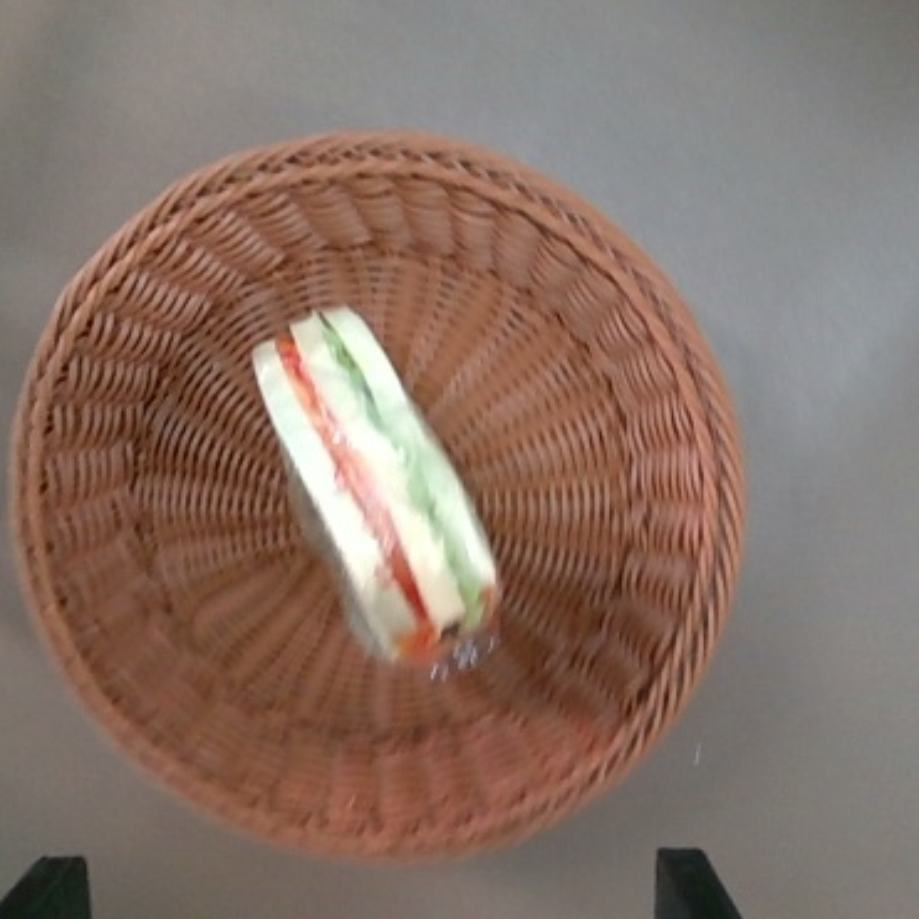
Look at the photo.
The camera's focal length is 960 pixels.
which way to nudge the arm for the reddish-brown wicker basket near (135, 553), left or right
left
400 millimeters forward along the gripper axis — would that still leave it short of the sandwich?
No
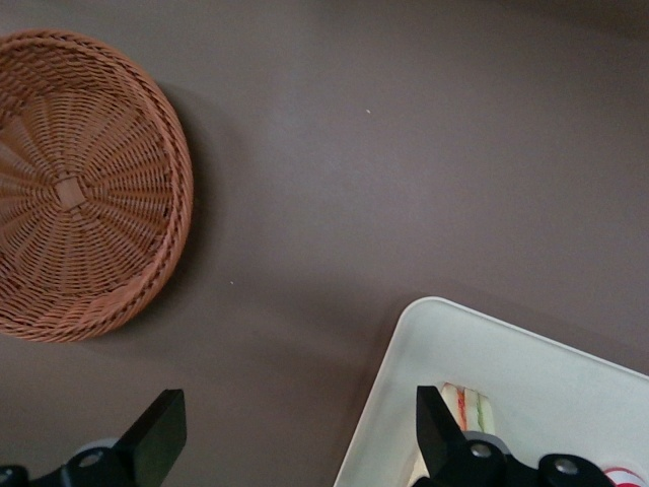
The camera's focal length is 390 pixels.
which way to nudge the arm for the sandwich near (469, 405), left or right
right
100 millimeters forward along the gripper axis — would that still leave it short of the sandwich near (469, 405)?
Yes
